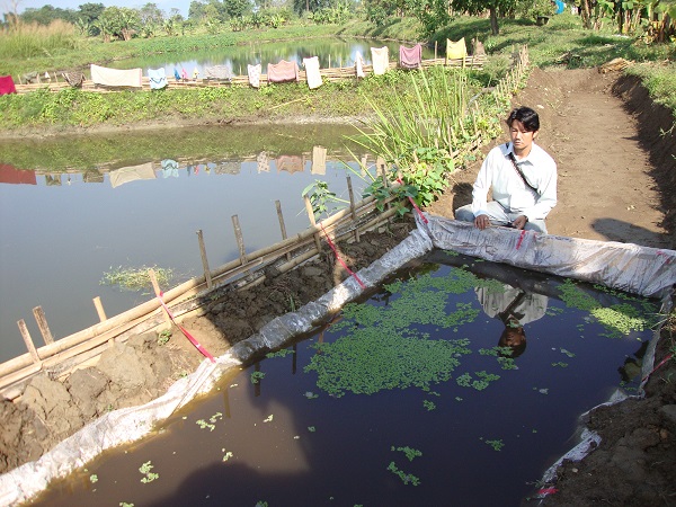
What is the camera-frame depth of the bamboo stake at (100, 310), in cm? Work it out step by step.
Opposite edges: (95, 296), (104, 321)
Actual size parallel to the image plane ≈ 18.8 cm
Apparent size = √((104 - 95)² + (321 - 296)²) = 27 px
Focal length ≈ 520 px
Depth = focal length · actual size / apparent size = 520 · 18.8 / 27 = 362.1 cm
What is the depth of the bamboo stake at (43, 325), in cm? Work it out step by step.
Opposite edges: (36, 306), (50, 343)
Actual size parallel to the image plane ≈ 26.8 cm
Apparent size = √((50 - 36)² + (343 - 306)²) = 40 px
Depth = focal length · actual size / apparent size = 520 · 26.8 / 40 = 348.4 cm
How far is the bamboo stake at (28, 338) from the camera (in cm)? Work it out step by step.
Opposite edges: (19, 319), (36, 362)
Actual size parallel to the image plane ≈ 29.8 cm
Apparent size = √((36 - 19)² + (362 - 319)²) = 46 px
Depth = focal length · actual size / apparent size = 520 · 29.8 / 46 = 336.9 cm
